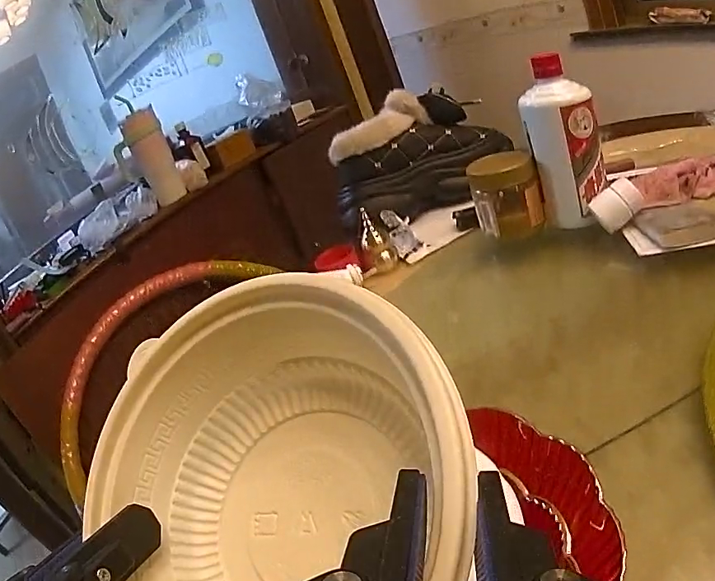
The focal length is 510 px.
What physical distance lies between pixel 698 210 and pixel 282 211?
3.858 ft

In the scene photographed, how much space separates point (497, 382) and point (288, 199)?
117.5 centimetres

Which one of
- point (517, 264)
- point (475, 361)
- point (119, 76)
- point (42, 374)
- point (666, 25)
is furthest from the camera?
point (119, 76)

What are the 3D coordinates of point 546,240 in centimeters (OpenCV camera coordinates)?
(20.7, -5.9, 53.5)

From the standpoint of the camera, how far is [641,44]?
1304 millimetres

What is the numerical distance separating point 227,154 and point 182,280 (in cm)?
39.2

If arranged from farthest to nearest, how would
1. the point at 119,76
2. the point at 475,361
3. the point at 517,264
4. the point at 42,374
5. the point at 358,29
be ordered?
the point at 119,76 → the point at 358,29 → the point at 42,374 → the point at 517,264 → the point at 475,361

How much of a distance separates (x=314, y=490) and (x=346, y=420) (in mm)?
28

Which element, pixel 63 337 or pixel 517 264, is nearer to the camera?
pixel 517 264

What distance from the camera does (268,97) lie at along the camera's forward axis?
140.8 cm

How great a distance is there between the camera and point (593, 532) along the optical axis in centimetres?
18.1

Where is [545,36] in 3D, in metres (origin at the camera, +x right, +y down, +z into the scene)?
(0.600, -0.898, 1.508)

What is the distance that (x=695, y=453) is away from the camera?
25.6 centimetres

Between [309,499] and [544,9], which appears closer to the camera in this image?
[309,499]

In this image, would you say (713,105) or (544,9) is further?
(544,9)

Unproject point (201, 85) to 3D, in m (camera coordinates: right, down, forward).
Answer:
(-0.484, -0.618, 1.394)

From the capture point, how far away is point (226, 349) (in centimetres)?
18.1

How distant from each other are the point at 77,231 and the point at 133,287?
24.4 centimetres

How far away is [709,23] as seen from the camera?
3.576 ft

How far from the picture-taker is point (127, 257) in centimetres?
113.6

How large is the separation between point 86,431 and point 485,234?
0.931 meters

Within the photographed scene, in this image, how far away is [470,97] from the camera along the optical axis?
5.992ft

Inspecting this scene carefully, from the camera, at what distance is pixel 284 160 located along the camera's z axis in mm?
1451
